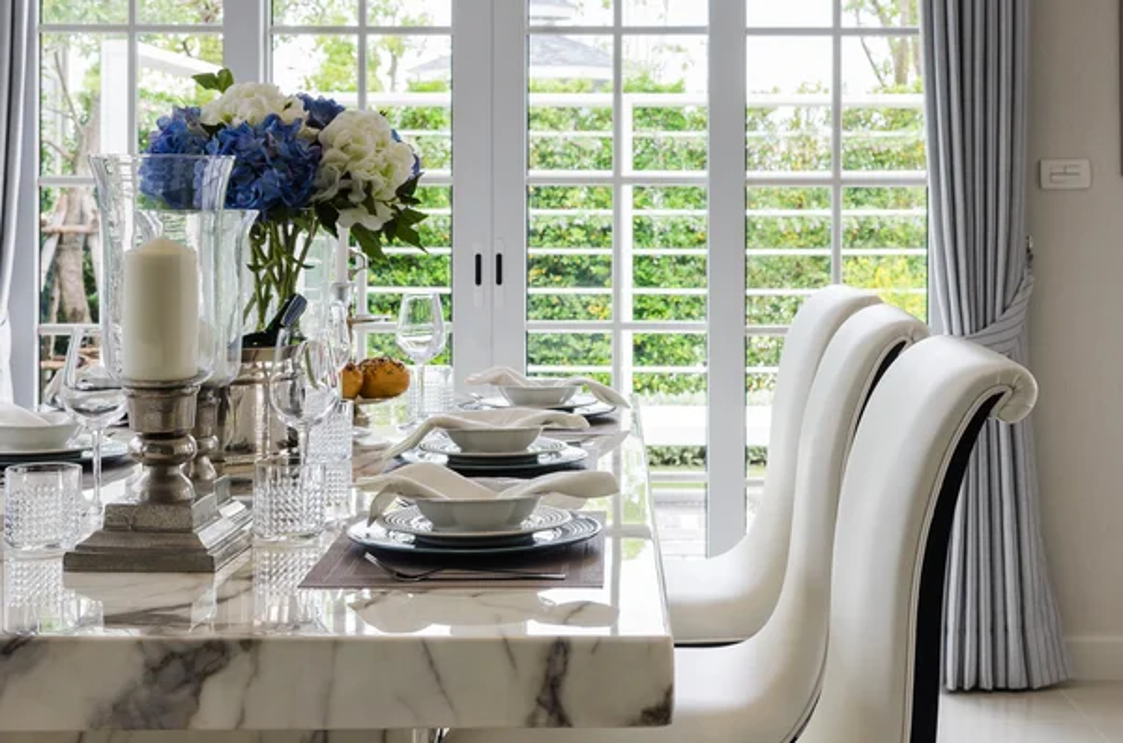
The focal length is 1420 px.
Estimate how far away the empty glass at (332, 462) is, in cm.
182.8
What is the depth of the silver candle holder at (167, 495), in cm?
139.6
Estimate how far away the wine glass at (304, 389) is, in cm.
167.3
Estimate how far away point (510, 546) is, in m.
1.428
